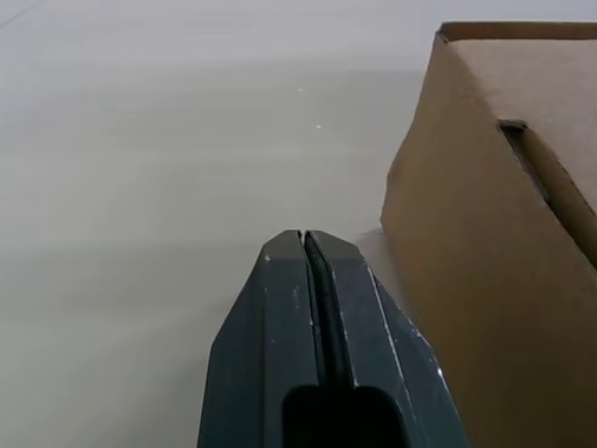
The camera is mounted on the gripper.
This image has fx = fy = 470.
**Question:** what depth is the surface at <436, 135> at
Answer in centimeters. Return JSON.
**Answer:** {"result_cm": 10.4}

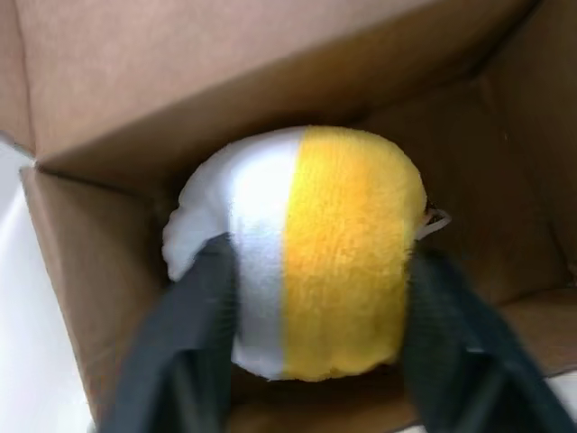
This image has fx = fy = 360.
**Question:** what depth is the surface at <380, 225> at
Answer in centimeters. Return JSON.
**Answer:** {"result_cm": 7.7}

